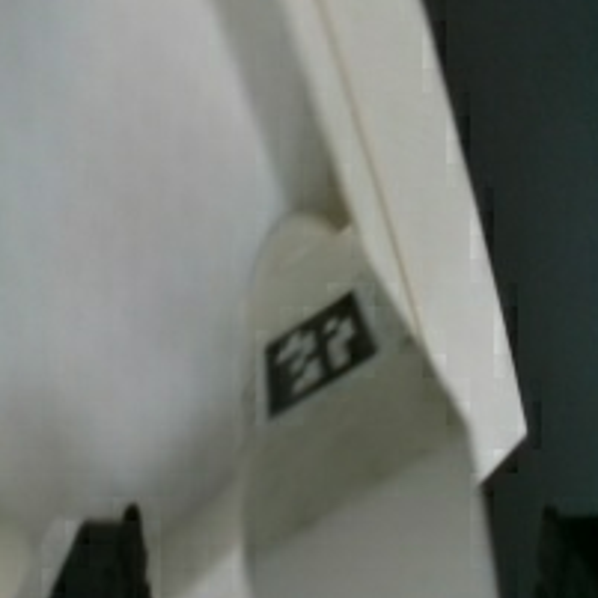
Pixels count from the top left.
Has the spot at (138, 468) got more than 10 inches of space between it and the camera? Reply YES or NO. NO
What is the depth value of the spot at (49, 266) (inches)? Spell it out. Five inches
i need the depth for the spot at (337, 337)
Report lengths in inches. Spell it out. Four inches
